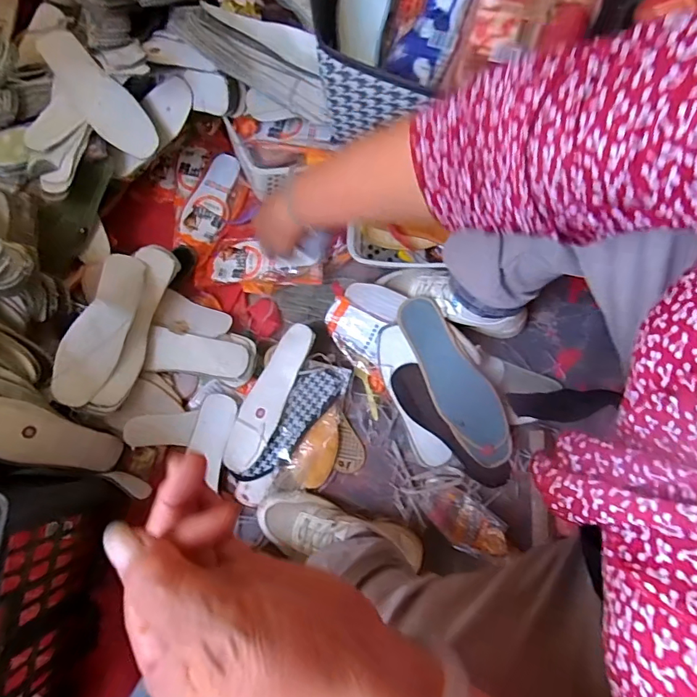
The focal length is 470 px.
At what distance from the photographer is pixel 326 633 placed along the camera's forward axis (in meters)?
0.173

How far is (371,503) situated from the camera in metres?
0.722

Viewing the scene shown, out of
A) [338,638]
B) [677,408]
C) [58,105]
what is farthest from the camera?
[58,105]

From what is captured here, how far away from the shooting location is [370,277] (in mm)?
790

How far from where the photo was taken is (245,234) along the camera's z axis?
796 mm

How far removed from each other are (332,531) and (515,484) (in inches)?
11.51

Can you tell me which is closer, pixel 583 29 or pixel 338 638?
pixel 338 638

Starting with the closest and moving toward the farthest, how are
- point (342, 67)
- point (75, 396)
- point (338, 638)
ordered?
point (338, 638) < point (342, 67) < point (75, 396)

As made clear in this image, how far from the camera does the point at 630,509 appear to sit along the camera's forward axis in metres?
0.234

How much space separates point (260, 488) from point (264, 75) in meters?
0.597

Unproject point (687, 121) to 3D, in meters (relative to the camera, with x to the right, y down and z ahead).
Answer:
(0.138, -0.092, 0.192)

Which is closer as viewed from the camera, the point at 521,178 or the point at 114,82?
the point at 521,178

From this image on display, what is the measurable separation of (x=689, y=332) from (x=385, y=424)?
0.525 m

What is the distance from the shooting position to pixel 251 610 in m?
0.164

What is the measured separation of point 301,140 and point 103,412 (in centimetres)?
49.4

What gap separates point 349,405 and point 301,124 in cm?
43.8

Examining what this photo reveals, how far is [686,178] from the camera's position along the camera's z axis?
207 mm

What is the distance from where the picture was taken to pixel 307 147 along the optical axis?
0.723m

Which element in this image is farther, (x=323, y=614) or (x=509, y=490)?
(x=509, y=490)

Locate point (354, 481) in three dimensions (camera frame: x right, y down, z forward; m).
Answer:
(0.010, 0.203, 0.722)

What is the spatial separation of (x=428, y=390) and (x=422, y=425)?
0.054 metres

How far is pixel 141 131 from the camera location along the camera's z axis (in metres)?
0.685

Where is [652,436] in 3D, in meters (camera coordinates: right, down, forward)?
(0.160, 0.046, 0.248)
